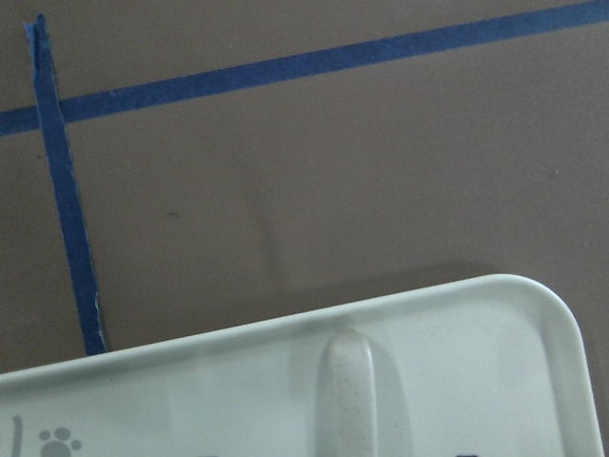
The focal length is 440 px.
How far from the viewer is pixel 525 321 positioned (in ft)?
0.62

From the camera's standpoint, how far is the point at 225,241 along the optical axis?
18.7 centimetres

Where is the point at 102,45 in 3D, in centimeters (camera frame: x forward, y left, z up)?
(18.6, 8.5, 7.8)

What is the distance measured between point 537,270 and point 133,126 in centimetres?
18.5

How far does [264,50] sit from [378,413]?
0.16 meters

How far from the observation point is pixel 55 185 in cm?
18.4

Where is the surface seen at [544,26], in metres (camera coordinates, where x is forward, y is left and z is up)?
(0.197, -0.107, 0.092)

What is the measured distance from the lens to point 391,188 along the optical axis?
192mm

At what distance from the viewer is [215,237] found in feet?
0.61

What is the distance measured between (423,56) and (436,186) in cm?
5.7

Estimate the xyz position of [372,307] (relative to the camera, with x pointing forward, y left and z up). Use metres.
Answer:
(0.187, -0.028, -0.032)

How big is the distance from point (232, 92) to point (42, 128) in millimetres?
80

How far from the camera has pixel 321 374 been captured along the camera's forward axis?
185 mm

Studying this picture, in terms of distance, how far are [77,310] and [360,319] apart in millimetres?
118

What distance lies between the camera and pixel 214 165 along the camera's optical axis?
7.39 inches

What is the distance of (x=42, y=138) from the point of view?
0.604 feet

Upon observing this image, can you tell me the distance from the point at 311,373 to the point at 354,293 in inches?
1.49

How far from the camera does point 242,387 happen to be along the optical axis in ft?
0.60
